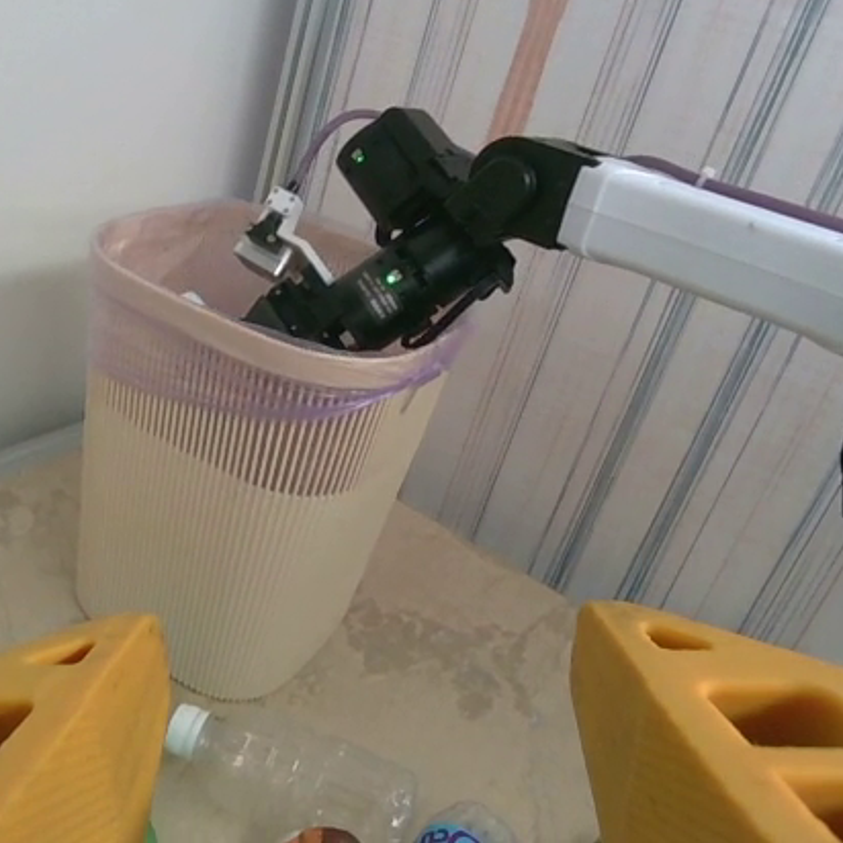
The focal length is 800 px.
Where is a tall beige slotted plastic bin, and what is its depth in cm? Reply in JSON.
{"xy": [248, 455], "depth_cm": 48.5}
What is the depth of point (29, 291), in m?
0.814
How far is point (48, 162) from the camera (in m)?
0.764
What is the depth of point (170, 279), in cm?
63.1
